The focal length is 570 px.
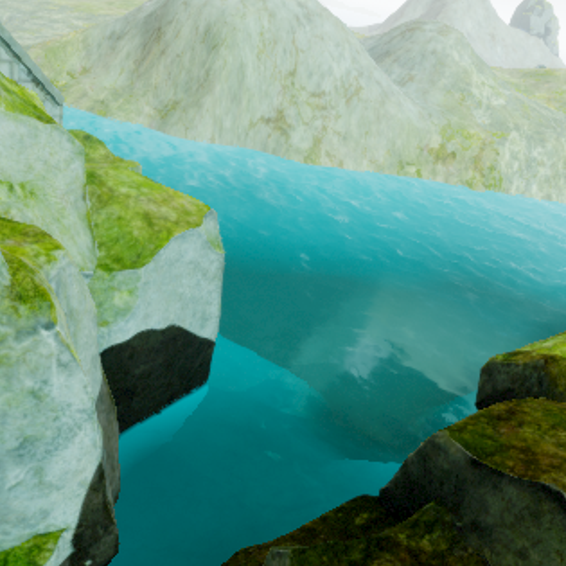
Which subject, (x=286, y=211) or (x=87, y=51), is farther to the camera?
(x=87, y=51)

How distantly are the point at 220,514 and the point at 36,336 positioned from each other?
930cm

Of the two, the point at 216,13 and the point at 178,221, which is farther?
the point at 216,13

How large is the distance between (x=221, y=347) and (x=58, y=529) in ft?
44.5

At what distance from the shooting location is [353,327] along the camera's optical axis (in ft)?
98.3

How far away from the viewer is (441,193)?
3745 centimetres

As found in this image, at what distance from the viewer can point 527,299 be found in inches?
1372

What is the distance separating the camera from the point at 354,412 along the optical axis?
26.1m

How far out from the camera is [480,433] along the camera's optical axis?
23.0 feet

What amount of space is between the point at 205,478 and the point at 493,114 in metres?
35.9

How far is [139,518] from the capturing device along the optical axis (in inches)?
513

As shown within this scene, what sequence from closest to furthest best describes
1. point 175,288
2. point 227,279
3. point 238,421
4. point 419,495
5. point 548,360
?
point 419,495 → point 548,360 → point 175,288 → point 238,421 → point 227,279

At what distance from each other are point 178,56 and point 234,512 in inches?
1158

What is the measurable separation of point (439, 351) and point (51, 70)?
98.6ft

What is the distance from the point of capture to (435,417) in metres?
21.7

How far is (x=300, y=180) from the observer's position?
3492 centimetres

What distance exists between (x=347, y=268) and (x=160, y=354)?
2179 cm

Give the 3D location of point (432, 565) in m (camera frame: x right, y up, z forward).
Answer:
(1.79, -3.38, 6.40)

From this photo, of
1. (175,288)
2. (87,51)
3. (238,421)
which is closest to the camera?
(175,288)

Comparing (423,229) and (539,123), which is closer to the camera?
(423,229)

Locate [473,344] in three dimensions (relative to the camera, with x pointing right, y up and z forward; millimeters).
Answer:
(11429, -3751, 33793)

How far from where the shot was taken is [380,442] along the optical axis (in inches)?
798

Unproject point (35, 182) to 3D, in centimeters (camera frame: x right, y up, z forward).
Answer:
(-425, 165, 1045)
